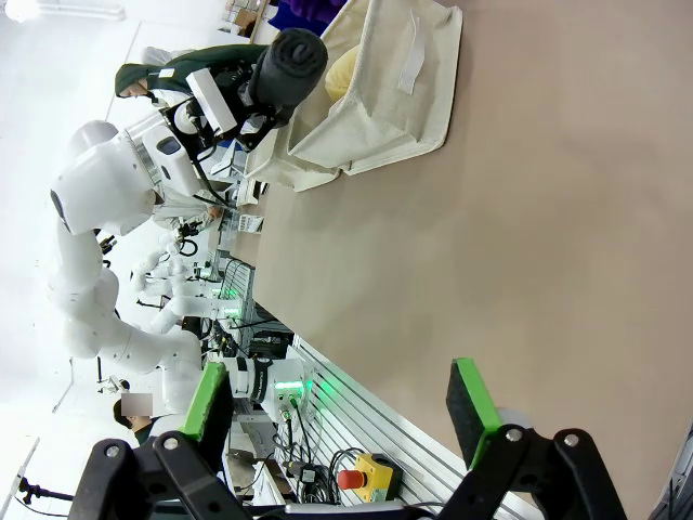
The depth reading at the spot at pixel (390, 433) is 68.9 centimetres.
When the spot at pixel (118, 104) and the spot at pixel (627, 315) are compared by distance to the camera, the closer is the spot at pixel (627, 315).
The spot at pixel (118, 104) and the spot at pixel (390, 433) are 518.5 centimetres apart.
